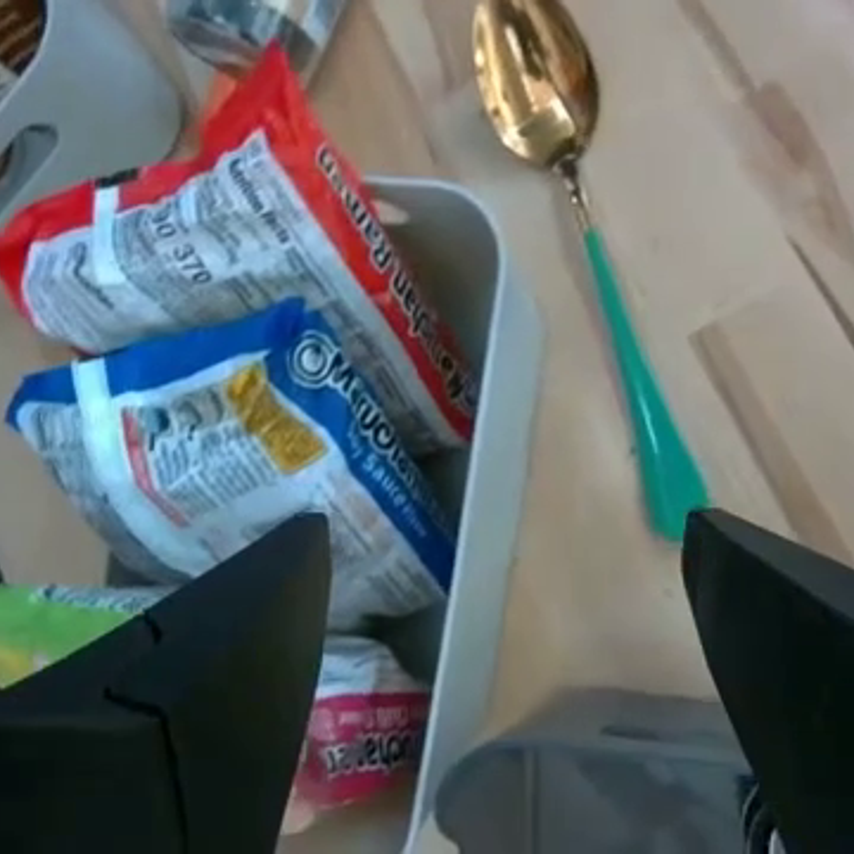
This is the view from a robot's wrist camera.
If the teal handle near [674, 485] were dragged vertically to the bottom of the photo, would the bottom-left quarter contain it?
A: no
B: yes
A
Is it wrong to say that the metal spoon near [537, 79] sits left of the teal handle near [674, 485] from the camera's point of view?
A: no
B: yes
A
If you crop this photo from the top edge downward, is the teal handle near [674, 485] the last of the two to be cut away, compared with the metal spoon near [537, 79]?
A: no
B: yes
B
